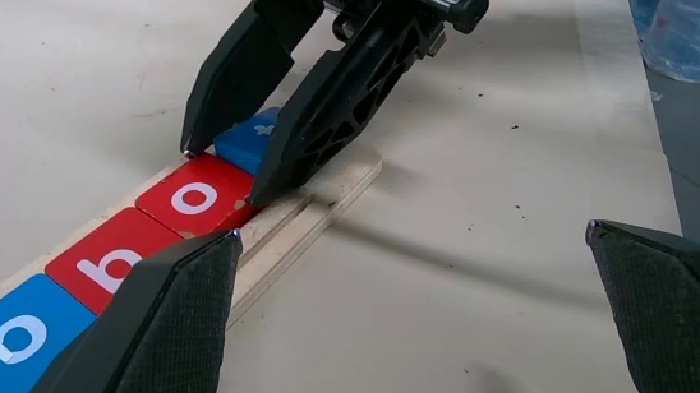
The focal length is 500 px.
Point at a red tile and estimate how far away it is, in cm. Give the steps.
Location: (95, 266)
Edge pixels: (70, 292), (150, 218)
Span in pixels = sqrt((150 - 70)^2 + (292 - 218)^2) = 109 px
Actual span: about 3.0 cm
Distance from the camera = focal length * actual span / span in pixels = 500 * 3.0 / 109 = 13.8 cm
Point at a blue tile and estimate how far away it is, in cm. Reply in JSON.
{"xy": [12, 341], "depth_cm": 12.4}
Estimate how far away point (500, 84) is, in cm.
23.2
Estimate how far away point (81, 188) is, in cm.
18.1
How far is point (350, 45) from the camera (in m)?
0.150
